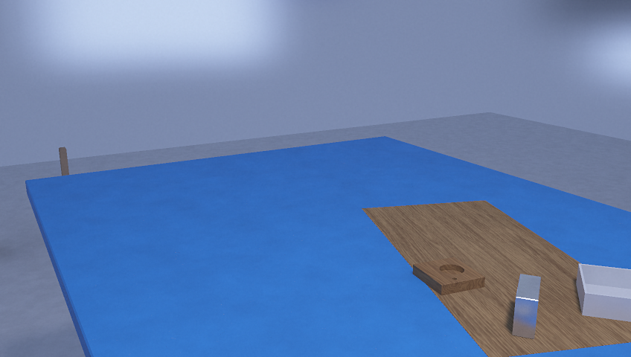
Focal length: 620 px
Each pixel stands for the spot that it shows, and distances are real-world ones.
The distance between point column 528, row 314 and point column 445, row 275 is 0.14 meters.
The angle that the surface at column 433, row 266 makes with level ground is 0°.
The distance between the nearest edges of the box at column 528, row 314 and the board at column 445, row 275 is 0.06 meters.
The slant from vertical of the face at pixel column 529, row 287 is 90°.
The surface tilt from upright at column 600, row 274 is 0°.
